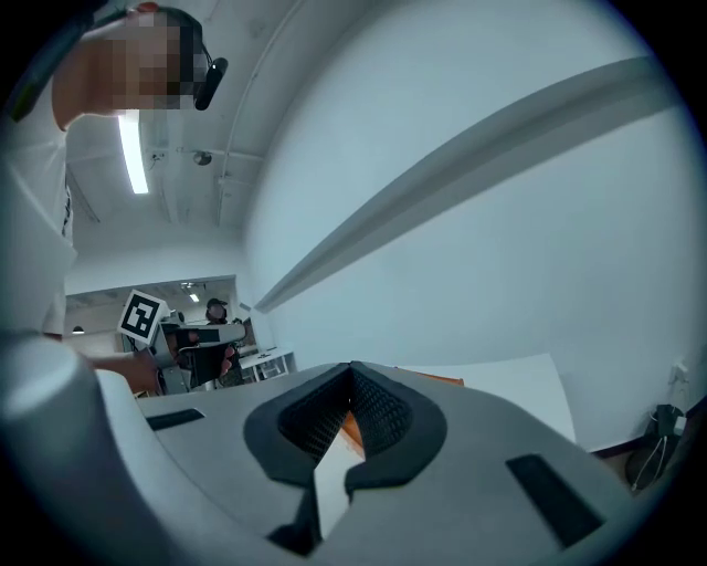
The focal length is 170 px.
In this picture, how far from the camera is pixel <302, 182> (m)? I'd estimate 1.064 m.
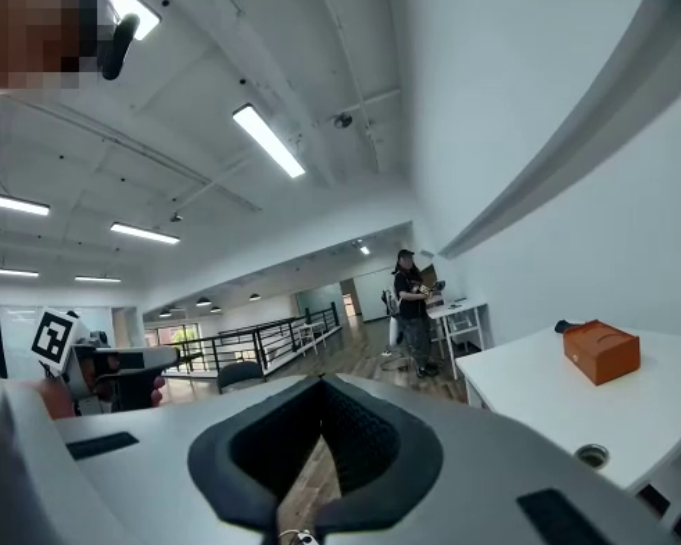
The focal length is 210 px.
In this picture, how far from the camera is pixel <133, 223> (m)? I'd estimate 3.131 m.
